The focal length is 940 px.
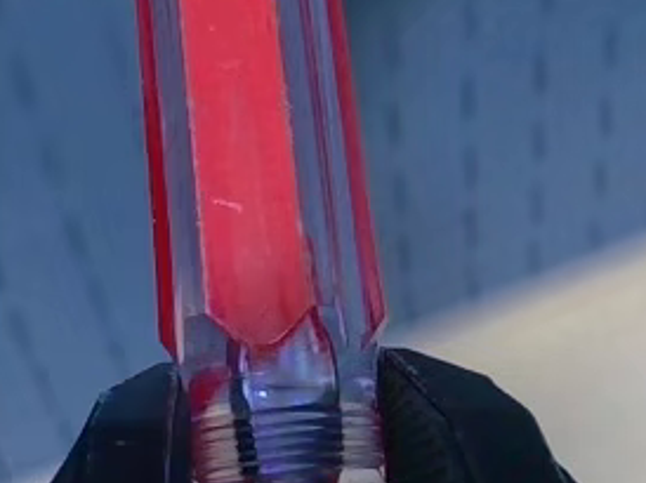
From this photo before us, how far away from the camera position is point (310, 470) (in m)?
0.090

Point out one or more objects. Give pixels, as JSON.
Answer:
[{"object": "clear red handle", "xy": [255, 140]}]

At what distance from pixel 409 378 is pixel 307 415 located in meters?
0.011

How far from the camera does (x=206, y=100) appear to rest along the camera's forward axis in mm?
100

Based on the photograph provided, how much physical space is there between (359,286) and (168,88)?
0.030 meters

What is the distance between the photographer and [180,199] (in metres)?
0.100

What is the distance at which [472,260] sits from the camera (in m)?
0.300

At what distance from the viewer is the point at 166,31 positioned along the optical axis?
105mm

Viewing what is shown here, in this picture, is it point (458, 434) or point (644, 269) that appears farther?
point (644, 269)

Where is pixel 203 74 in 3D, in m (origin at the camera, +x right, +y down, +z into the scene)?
(-0.013, -0.018, 0.101)

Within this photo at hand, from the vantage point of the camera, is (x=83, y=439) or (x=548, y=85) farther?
(x=548, y=85)

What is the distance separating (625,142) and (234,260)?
0.757 ft

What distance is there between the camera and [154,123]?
10.3 cm

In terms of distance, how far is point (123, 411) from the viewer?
8.5 centimetres

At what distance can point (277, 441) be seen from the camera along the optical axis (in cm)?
9.1

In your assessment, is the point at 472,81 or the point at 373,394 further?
the point at 472,81

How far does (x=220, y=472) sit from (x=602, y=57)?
0.223 m

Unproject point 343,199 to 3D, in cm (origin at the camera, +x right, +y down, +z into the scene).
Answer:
(0.2, -0.4, 10.1)
